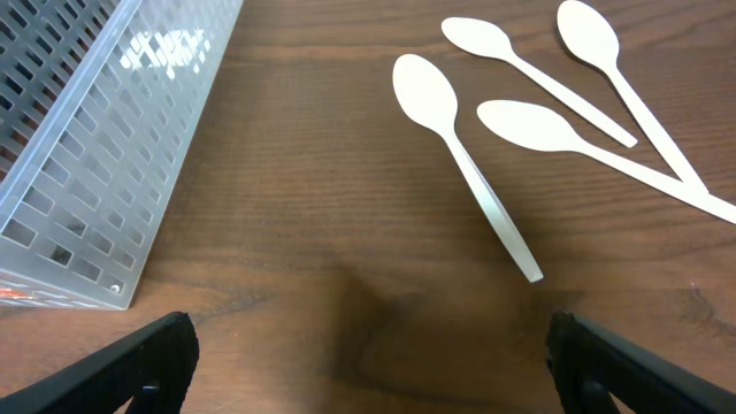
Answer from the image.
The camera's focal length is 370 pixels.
| the surface at (246,145) to the surface at (590,331) straight line | 0.222 m. |
| the surface at (45,314) depth | 0.198 m. |
| camera-to-surface at (590,331) distance | 0.078 m. |
